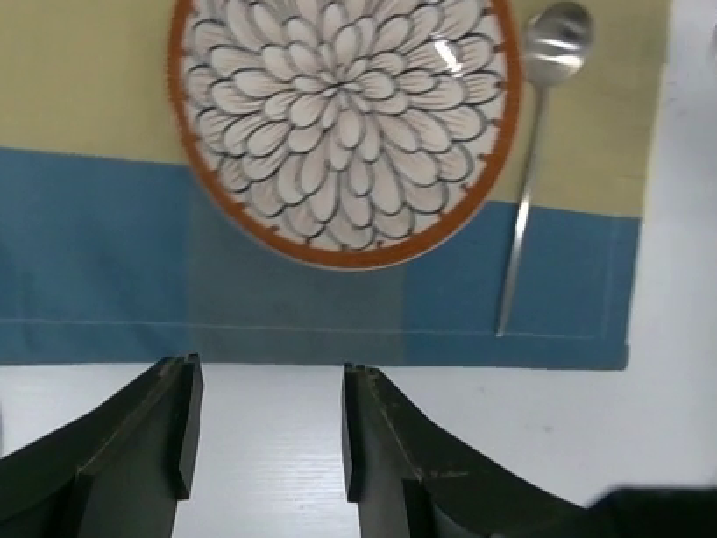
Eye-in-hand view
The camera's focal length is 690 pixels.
What's the range from the camera to the surface at (158, 388)?
4.8 in
The surface at (376, 342) — depth?
17.1 in
Between the surface at (377, 276) and the surface at (113, 524), which is nearer the lens?
the surface at (113, 524)
